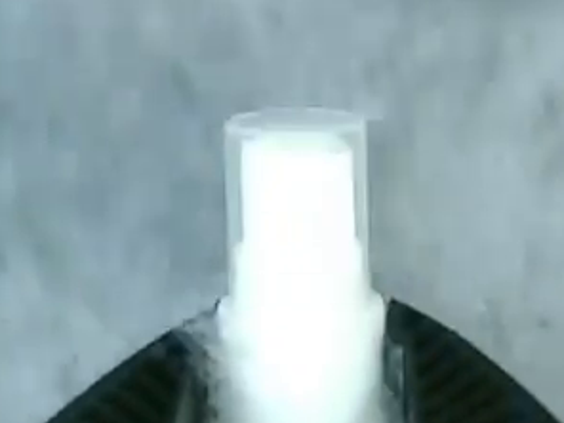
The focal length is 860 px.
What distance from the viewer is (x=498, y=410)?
0.104 m

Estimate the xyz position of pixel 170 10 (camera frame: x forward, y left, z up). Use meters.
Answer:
(0.111, 0.014, 0.026)

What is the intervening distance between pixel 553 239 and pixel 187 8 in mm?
65

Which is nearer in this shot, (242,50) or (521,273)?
(242,50)

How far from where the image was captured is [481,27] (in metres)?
0.113

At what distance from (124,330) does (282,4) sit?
61mm

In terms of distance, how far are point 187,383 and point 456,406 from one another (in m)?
0.036

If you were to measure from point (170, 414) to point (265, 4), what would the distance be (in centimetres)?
5.3

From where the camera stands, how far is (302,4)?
11.1 cm

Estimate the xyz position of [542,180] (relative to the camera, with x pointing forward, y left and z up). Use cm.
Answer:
(12.6, -3.8, 0.5)

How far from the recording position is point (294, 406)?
0.382 ft

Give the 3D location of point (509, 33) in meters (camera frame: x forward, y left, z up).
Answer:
(0.114, -0.030, 0.024)

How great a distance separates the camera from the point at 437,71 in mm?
116

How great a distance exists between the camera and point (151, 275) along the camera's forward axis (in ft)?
0.442

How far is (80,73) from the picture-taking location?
11.6cm

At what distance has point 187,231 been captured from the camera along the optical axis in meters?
0.130

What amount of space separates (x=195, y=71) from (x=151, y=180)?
19 millimetres

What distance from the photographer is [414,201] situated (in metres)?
0.128

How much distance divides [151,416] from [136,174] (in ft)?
0.117
